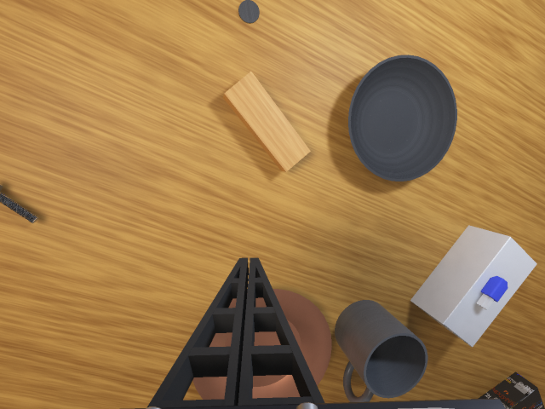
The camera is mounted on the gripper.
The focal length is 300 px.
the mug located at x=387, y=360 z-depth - 0.389 m.
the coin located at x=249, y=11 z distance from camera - 0.314 m.
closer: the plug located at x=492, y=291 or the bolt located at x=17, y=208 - The bolt.
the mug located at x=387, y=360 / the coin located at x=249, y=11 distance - 0.452 m.
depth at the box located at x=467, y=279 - 0.371 m.
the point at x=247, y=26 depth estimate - 0.318 m.
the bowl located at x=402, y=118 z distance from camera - 0.369 m.
